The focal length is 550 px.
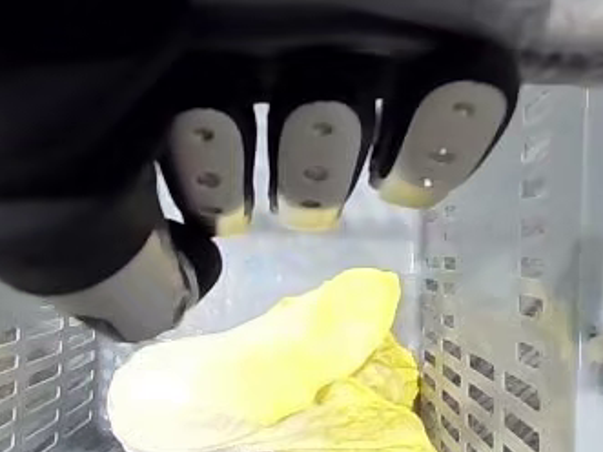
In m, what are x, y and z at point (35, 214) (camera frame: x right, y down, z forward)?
(-0.032, -0.002, 0.063)

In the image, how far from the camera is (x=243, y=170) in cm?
9.1

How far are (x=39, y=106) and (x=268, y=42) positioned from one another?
0.099ft

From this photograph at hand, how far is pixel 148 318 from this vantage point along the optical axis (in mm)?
100

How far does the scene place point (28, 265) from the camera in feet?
0.228

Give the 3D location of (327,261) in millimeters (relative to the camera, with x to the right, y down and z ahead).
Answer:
(16, 24, 374)

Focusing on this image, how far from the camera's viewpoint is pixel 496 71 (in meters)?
0.074

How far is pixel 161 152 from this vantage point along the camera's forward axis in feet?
0.264

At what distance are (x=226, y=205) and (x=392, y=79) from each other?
0.037 m

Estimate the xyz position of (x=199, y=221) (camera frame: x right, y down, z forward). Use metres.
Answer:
(-0.020, -0.001, 0.104)

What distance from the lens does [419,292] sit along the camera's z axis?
360 millimetres

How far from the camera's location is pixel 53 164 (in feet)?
0.190

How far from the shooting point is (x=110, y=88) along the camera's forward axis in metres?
0.056

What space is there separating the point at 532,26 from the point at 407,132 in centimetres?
2.1

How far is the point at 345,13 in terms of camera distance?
6.6cm
